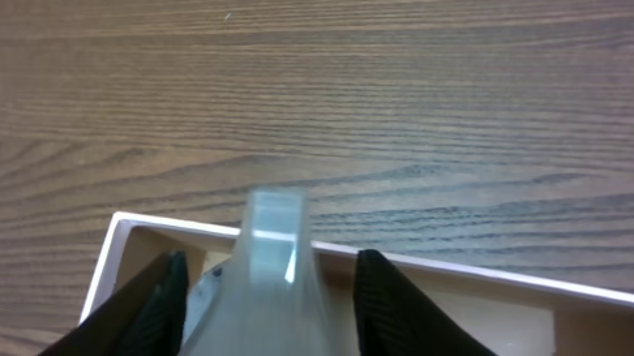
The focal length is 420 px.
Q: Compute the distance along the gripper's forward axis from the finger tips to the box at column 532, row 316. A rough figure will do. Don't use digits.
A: three inches
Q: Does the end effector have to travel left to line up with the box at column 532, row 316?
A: no
